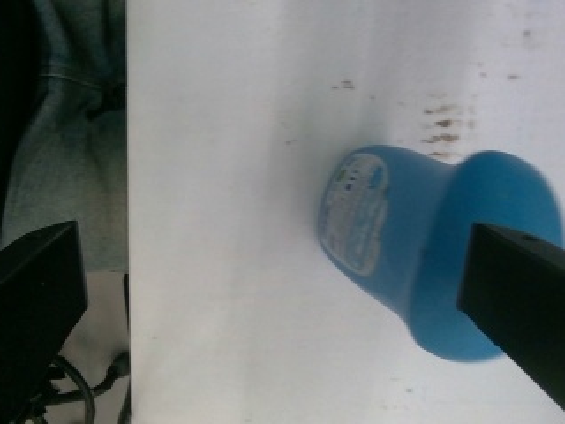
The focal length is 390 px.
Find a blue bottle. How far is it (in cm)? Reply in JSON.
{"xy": [405, 202], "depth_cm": 17.6}
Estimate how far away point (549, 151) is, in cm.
29.6
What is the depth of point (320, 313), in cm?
31.3
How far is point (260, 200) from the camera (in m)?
0.298
